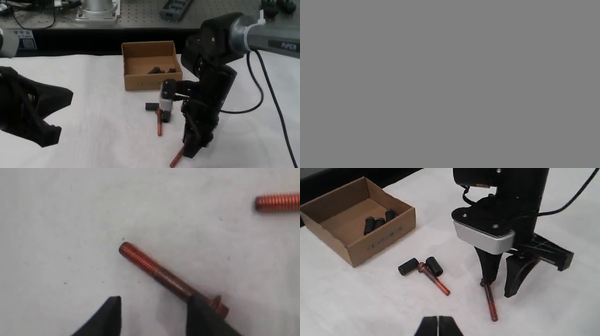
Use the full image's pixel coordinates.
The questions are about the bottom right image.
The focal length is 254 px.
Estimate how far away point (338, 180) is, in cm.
53.9
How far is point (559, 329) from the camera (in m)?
0.383
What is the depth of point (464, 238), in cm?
29.4
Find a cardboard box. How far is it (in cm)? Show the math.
Location: (380, 240)
Edges: (322, 240), (390, 195)
Size in pixels = √((390 − 322)² + (240 − 195)²) = 82 px
True size ≈ 15.2 cm
Depth = focal length × true size / size in pixels = 254 × 15.2 / 82 = 47.1 cm
